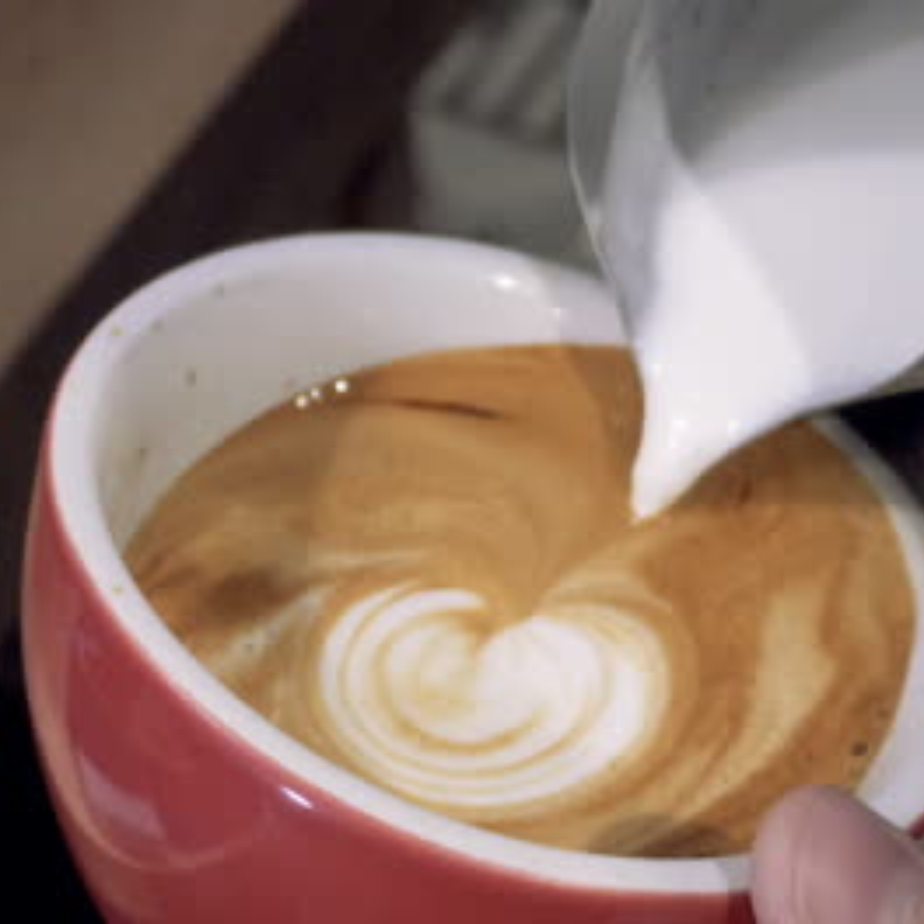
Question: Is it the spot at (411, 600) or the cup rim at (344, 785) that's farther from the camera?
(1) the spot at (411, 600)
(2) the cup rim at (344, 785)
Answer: (1)

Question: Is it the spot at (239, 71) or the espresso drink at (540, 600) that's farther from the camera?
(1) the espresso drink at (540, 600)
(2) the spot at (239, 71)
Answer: (2)

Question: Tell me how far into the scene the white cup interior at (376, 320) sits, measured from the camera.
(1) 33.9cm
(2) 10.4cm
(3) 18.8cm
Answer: (1)

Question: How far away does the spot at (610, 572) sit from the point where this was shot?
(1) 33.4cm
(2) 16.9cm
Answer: (1)

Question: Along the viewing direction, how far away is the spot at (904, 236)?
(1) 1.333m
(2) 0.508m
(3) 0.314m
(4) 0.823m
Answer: (3)

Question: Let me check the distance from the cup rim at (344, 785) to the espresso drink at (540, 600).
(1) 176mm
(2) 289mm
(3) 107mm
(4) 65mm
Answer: (4)

